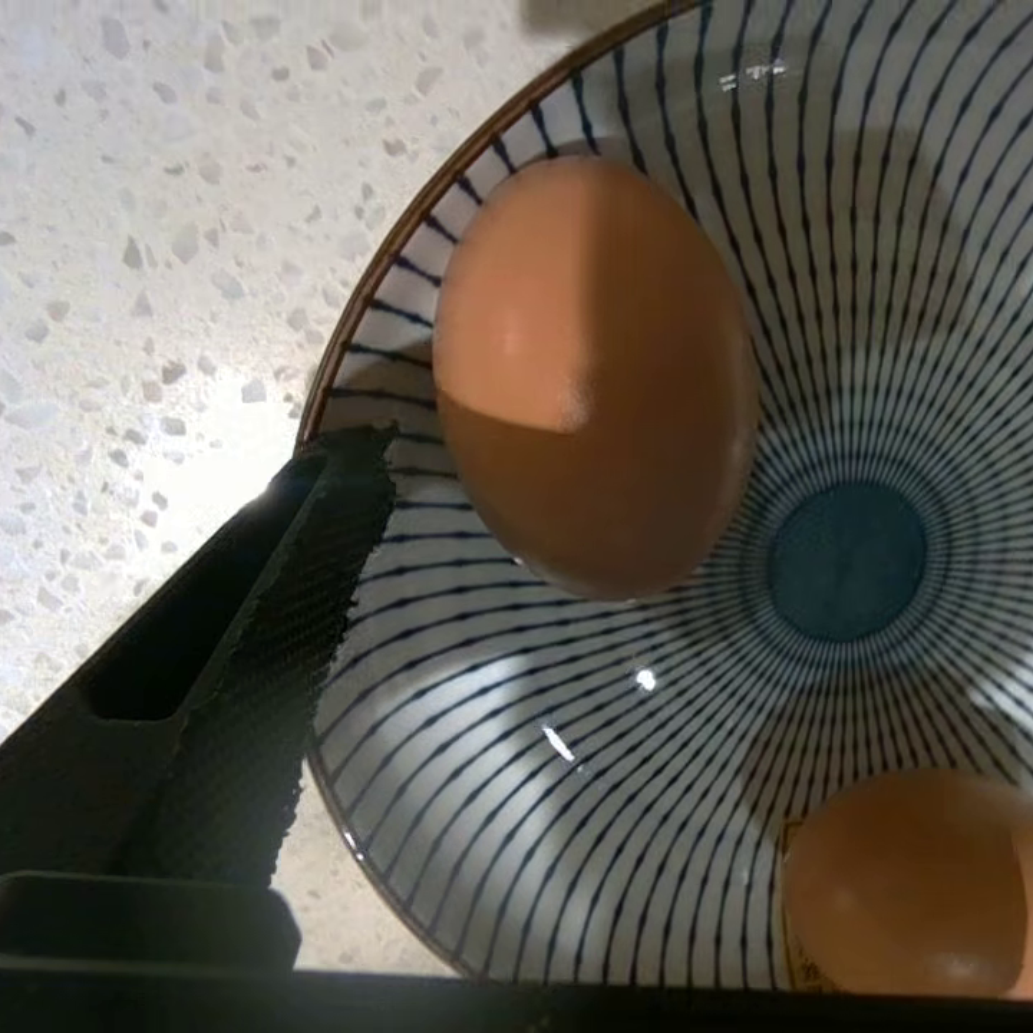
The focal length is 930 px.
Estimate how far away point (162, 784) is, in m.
0.072
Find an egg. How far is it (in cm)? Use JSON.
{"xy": [594, 363], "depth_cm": 11.0}
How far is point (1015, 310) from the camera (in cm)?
15.5
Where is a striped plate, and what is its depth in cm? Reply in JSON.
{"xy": [1002, 188], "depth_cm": 14.6}
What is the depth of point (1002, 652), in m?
0.175
